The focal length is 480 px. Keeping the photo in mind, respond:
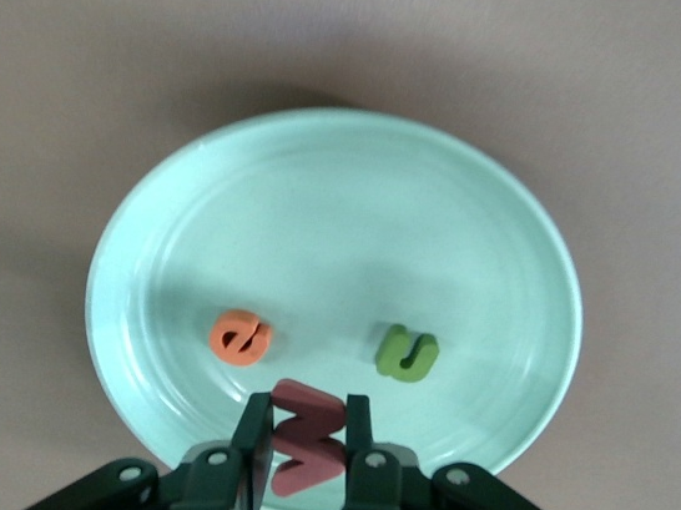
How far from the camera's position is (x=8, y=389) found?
24.4cm

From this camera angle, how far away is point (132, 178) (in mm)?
195

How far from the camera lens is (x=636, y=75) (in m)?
0.172

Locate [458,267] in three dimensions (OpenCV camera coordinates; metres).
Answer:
(0.049, 0.005, 0.202)

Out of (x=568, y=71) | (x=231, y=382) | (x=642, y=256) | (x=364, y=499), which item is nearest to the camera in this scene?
(x=364, y=499)

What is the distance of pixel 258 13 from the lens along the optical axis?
0.167m

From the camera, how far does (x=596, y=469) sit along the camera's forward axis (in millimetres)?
254

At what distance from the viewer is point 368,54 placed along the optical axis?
0.564ft

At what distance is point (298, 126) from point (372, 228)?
5.6 centimetres

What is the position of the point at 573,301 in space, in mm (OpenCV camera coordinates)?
(88, 17, 182)

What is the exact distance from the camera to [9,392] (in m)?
0.245

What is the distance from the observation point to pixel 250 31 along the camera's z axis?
0.170 meters

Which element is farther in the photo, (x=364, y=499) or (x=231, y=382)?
(x=231, y=382)

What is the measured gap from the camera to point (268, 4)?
166 mm

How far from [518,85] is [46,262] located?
0.209 m

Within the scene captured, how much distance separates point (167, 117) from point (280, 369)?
0.399 feet

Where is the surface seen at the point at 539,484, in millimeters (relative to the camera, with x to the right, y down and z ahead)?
(107, 124, 259)

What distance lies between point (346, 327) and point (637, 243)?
0.129 meters

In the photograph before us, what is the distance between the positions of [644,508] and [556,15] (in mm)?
261

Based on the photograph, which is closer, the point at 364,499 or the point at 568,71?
the point at 364,499

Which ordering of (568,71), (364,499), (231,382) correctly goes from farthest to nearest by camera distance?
(231,382) → (568,71) → (364,499)

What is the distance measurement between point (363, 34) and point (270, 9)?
0.111ft

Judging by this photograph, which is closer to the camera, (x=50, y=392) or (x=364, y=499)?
(x=364, y=499)
